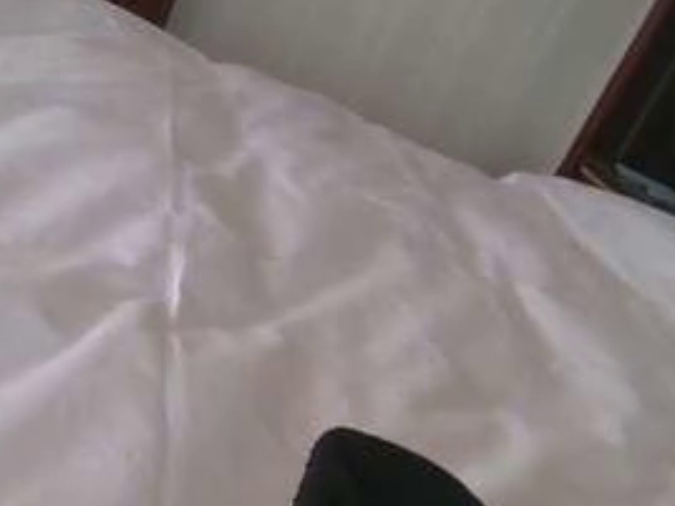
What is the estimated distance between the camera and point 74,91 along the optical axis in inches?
35.71

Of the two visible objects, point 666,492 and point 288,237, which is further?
point 288,237

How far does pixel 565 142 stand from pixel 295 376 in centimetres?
328.8

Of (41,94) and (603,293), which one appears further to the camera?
(603,293)

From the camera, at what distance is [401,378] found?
680 mm

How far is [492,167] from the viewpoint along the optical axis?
12.239ft

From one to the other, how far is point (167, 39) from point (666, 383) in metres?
0.83

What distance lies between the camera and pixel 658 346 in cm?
102.4

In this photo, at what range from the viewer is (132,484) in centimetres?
42.7

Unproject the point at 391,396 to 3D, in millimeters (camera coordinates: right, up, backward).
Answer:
(35, -94, -648)

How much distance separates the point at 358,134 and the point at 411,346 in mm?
664

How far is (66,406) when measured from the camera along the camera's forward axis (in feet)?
1.51

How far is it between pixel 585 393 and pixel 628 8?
10.016 ft

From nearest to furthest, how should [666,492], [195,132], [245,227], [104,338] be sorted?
[104,338] → [666,492] → [245,227] → [195,132]

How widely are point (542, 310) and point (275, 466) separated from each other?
524 mm

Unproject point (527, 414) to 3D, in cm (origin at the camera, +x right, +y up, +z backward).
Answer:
(13.6, -11.7, -72.3)

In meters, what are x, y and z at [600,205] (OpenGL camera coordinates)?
(0.382, 0.067, -1.503)

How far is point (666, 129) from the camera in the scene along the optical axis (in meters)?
3.62

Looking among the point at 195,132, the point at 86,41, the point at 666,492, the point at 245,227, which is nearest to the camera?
the point at 666,492

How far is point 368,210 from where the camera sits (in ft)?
3.34

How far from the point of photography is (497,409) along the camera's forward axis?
0.70 m

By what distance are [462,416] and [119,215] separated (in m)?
0.28
